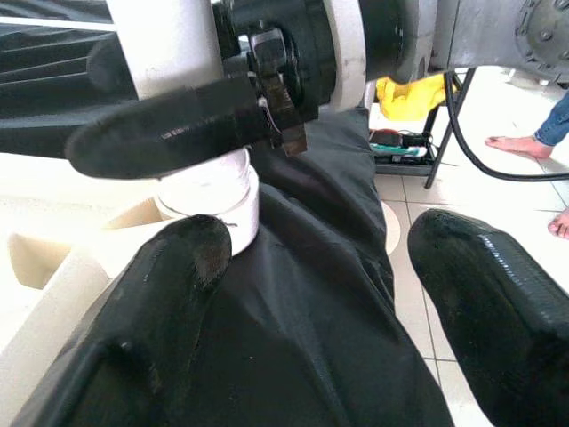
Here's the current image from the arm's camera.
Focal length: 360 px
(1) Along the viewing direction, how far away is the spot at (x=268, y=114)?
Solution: 11.5 centimetres
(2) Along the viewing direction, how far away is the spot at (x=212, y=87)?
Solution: 10.8 centimetres
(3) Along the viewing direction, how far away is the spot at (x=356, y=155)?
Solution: 31.7 centimetres
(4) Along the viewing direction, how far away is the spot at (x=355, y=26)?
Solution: 11.7 centimetres
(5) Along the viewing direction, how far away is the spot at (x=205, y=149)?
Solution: 11.0 centimetres
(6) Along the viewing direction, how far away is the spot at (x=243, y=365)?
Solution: 17.8 centimetres
